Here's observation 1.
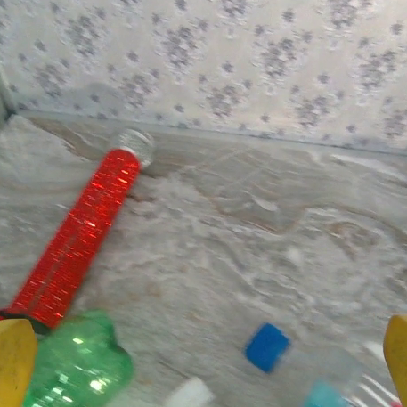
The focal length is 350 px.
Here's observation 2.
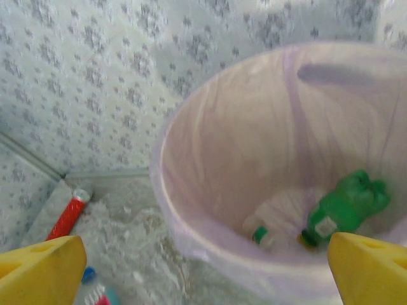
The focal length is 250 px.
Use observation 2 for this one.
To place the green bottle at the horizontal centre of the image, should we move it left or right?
Left
